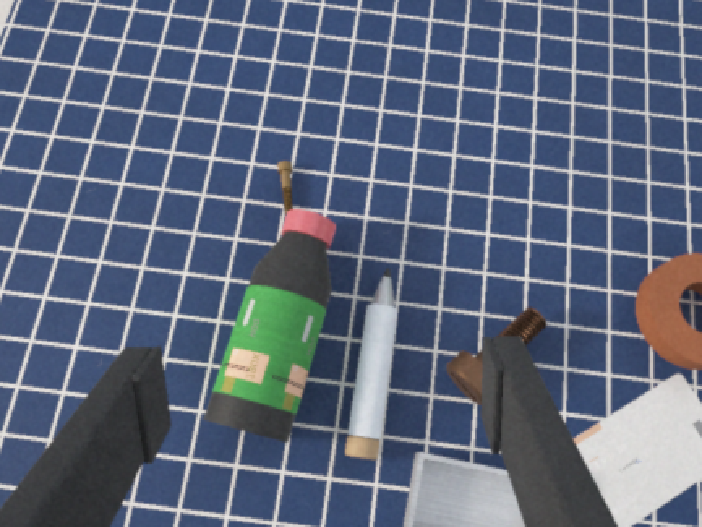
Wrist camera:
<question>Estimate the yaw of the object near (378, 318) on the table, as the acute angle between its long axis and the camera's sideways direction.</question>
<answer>81 degrees</answer>
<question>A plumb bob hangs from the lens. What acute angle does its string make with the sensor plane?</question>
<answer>74 degrees</answer>
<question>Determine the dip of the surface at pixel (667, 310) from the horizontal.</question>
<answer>0 degrees</answer>
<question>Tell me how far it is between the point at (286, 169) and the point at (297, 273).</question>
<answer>8.8 centimeters</answer>
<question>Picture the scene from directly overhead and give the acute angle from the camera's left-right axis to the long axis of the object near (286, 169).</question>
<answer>83 degrees</answer>
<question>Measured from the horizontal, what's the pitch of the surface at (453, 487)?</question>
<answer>0 degrees</answer>
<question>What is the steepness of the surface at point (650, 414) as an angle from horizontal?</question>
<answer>0 degrees</answer>
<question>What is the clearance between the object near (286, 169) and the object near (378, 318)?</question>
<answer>6.9 centimeters</answer>
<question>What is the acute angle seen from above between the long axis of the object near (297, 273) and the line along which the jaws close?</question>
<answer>74 degrees</answer>
